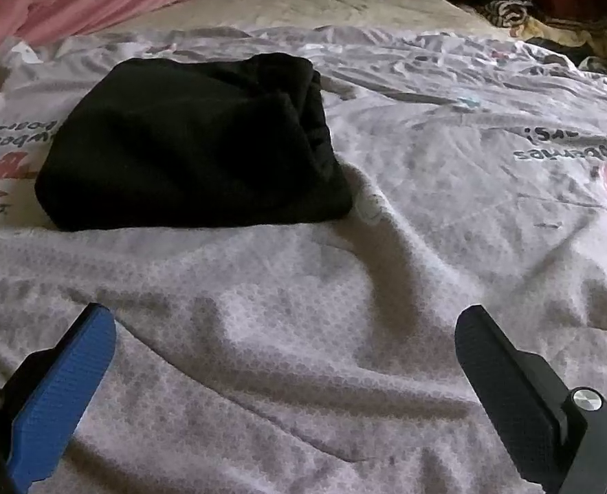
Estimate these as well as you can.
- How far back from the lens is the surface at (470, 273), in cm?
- 21.3 centimetres
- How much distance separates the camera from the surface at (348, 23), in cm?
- 90.2 centimetres
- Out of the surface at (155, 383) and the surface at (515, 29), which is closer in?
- The surface at (155, 383)
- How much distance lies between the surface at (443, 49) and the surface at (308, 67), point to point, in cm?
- 41.3 centimetres
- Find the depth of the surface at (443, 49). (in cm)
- 63.8 centimetres
